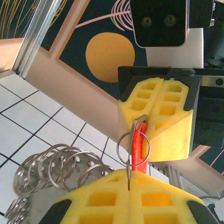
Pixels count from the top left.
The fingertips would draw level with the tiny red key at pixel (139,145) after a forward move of 13 mm.
